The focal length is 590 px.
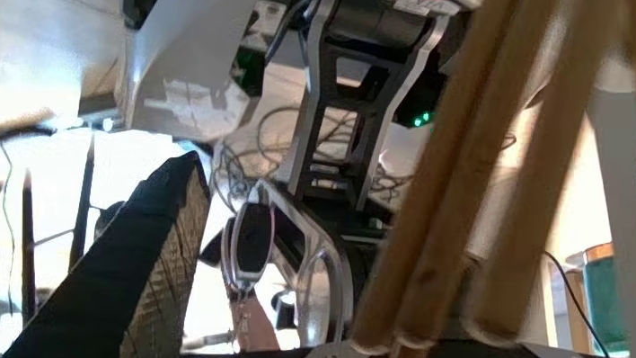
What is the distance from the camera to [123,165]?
1597 millimetres

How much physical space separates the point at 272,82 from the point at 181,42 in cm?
51.5

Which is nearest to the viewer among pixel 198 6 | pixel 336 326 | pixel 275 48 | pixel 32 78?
pixel 336 326

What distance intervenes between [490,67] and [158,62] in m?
0.701

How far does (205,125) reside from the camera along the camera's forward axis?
88.5cm

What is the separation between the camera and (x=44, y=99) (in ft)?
4.400

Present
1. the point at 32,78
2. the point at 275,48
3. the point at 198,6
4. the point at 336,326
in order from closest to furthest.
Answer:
1. the point at 336,326
2. the point at 198,6
3. the point at 275,48
4. the point at 32,78

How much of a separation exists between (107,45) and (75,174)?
24.61 inches

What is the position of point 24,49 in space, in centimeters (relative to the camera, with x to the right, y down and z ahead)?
(-54.8, -24.3, 116.3)

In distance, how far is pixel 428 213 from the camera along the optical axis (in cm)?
9.5

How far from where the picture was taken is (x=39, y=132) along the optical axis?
1.471 metres

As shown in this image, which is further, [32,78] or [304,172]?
[32,78]

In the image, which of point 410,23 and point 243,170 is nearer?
point 410,23

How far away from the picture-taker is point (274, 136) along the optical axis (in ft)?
4.707

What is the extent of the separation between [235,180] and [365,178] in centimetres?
78.4

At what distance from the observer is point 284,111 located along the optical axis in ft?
4.384

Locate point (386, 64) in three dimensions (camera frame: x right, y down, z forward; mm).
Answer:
(91, -149, 766)

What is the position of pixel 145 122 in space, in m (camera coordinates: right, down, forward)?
(-0.250, -0.081, 0.882)

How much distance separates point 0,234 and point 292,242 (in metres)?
1.840

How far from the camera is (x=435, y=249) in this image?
0.297 feet

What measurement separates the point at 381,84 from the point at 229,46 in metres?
0.205

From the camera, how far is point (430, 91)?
850 mm

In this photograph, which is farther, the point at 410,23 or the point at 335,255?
the point at 410,23
